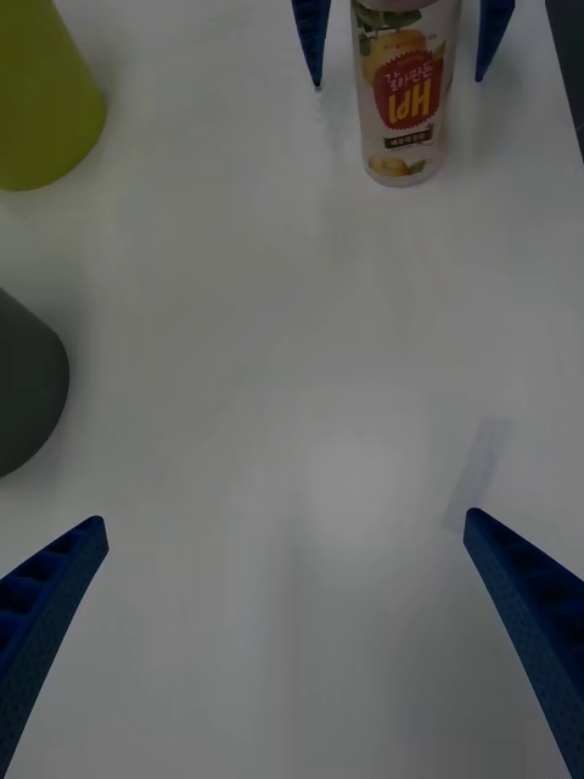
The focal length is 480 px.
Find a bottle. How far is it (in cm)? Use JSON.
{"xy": [404, 66], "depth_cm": 29.0}
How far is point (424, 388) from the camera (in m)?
0.34
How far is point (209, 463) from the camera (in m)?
0.36
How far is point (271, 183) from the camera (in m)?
0.43
